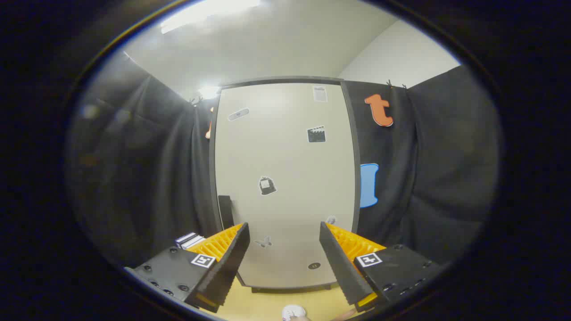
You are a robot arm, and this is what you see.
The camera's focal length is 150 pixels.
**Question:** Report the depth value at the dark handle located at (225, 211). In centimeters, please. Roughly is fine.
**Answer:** 31

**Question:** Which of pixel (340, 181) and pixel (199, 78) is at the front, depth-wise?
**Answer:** pixel (340, 181)

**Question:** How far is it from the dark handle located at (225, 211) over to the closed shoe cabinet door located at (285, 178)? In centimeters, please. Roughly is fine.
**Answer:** 17

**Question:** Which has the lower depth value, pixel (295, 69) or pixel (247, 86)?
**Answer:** pixel (247, 86)

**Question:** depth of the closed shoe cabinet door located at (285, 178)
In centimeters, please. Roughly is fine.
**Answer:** 34

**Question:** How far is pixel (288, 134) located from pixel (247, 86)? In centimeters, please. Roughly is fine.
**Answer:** 21

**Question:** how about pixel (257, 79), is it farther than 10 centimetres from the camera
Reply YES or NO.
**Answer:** YES

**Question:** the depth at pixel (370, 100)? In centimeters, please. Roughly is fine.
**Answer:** 83

